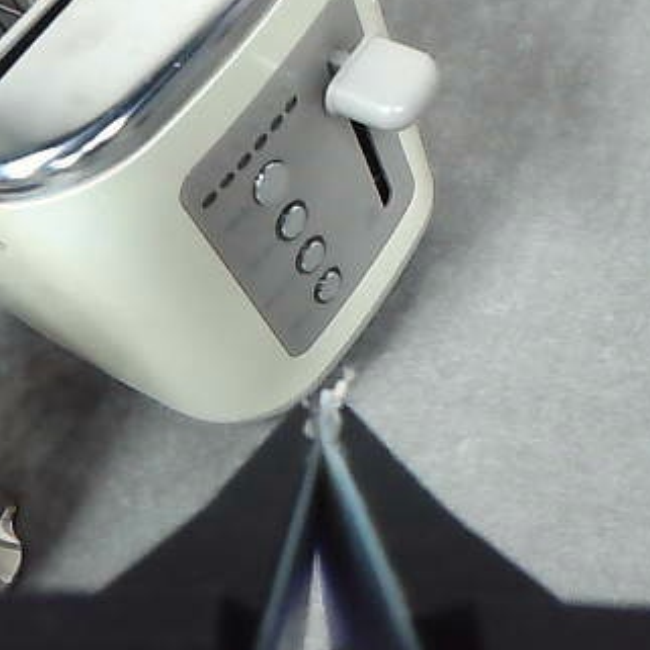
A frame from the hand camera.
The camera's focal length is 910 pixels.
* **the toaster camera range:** 24.0 centimetres
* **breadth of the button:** 2.9 centimetres
